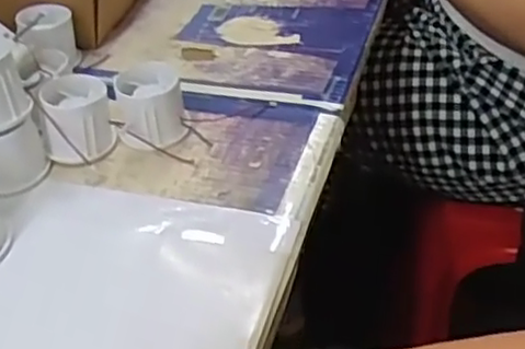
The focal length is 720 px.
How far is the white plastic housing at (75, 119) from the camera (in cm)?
56.2
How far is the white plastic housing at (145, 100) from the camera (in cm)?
57.8
